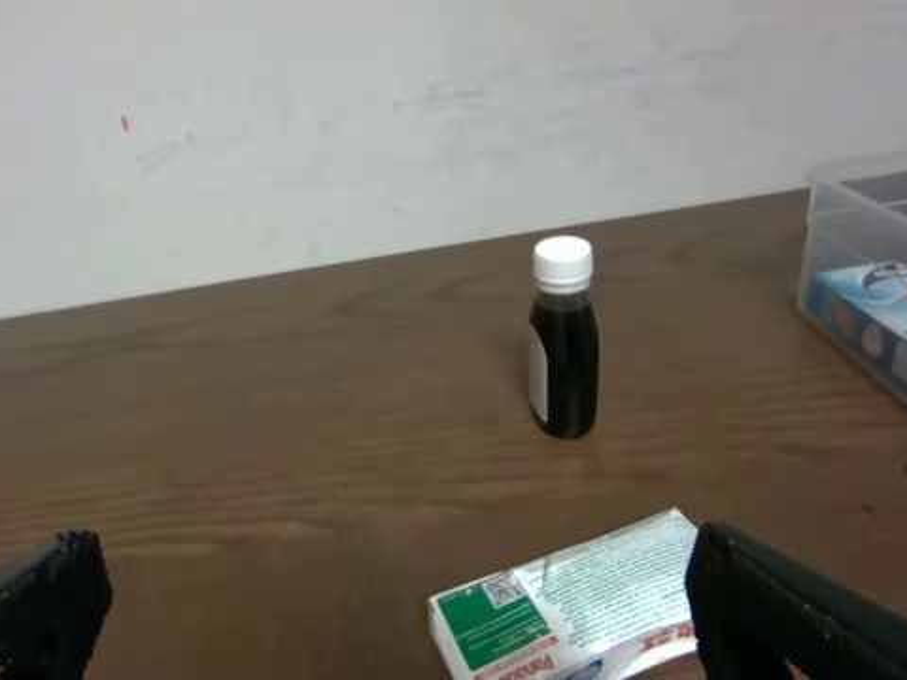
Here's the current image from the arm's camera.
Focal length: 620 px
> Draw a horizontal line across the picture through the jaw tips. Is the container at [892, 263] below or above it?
above
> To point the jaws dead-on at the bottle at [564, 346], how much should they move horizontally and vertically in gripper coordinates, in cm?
9.8 cm to the right / 7.5 cm down
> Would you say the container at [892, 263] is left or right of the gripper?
right
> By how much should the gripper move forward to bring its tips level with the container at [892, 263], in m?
0.245 m
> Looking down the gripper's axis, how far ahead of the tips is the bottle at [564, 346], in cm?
22.4 cm
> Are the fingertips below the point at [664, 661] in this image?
no
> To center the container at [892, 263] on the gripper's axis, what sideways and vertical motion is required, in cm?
27.8 cm to the right / 3.5 cm down
